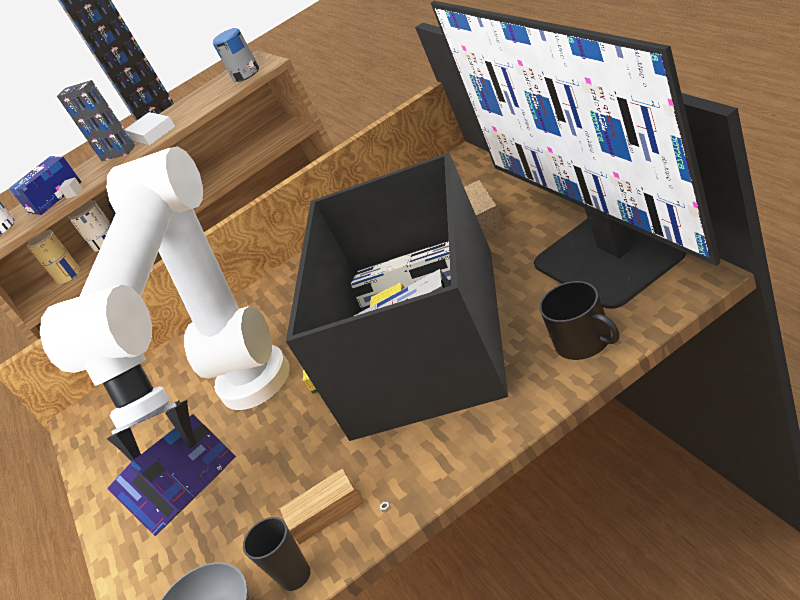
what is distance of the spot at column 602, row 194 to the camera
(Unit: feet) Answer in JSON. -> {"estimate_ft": 4.4}
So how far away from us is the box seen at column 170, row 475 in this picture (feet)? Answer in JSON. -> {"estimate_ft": 4.1}
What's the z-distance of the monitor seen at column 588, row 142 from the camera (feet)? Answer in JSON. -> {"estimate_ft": 4.2}
